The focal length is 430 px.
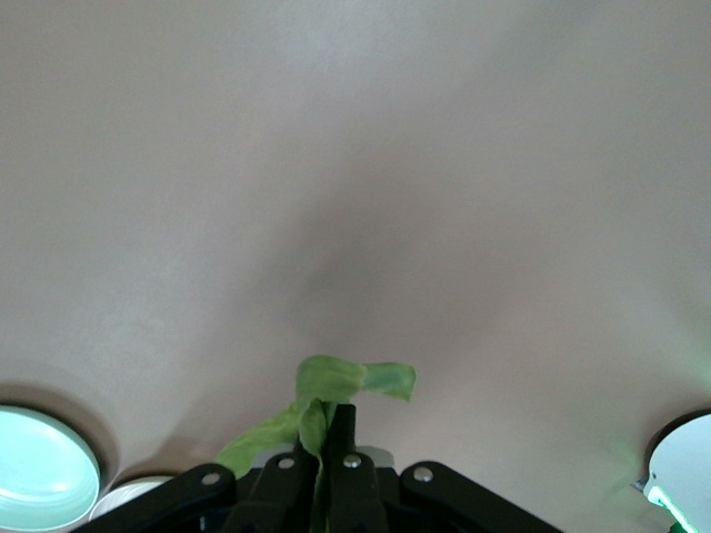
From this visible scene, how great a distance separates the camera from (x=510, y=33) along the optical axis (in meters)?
0.350

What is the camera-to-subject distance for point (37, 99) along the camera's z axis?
352 millimetres

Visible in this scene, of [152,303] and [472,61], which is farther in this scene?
[152,303]

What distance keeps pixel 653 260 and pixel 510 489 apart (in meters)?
0.346

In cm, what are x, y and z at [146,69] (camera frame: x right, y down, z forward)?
(-17.2, -16.2, 34.6)

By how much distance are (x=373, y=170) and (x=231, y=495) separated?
324 millimetres

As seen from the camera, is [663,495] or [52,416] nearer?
[52,416]

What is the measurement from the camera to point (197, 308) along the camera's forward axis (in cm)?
43.9

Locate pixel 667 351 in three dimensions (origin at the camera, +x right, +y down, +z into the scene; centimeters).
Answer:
(35.7, 9.6, 49.2)

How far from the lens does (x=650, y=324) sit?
47.5cm

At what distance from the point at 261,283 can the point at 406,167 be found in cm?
18.1

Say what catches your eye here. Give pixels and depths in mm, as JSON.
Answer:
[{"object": "leaf", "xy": [333, 389], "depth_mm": 153}]

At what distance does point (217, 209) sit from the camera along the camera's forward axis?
1.306 ft

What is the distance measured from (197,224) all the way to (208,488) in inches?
13.12

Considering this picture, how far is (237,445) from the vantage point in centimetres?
14.6

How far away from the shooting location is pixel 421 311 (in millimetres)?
455

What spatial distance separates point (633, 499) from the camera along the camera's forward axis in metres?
0.584

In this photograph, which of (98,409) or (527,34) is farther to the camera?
(98,409)
